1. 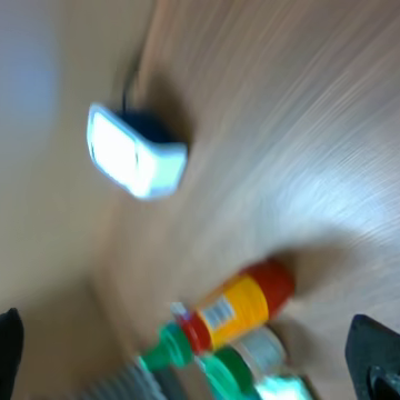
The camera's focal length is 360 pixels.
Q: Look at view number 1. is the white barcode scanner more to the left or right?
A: left
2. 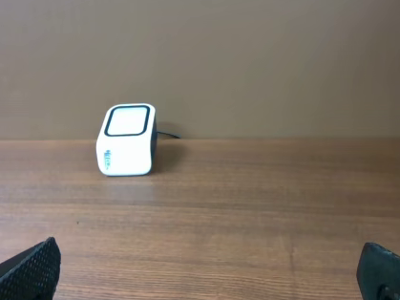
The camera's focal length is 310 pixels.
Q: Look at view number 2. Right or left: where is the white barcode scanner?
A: left
